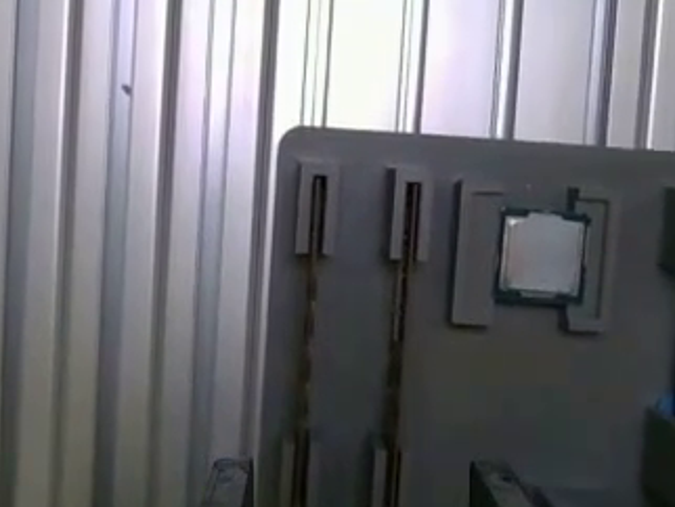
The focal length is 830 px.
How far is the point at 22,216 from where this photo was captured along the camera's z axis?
335 mm

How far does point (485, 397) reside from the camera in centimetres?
34.8

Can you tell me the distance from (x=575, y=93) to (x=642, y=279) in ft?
0.269

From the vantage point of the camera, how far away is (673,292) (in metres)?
0.349

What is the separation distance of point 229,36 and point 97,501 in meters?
0.202

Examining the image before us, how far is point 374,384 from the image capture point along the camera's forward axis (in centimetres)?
34.4

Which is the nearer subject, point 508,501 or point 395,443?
point 508,501

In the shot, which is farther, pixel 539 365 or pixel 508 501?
pixel 539 365

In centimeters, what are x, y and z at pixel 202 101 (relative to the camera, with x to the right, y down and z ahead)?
(-5.6, -6.2, 33.6)

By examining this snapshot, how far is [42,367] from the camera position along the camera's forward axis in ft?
1.120

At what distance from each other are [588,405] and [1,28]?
0.943 ft

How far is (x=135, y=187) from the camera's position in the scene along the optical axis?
33.7cm

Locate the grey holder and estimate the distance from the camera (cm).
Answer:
(533, 409), 35.0 cm

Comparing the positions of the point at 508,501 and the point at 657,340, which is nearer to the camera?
the point at 508,501

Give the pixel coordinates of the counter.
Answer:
[53,241]

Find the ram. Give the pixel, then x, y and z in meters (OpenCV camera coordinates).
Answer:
[397, 346], at (0.024, 0.038, 0.341)

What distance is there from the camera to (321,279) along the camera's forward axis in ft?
1.112

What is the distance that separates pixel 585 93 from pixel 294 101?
12.1cm

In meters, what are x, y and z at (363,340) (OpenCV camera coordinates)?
(0.010, 0.035, 0.342)

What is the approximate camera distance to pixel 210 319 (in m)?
0.345
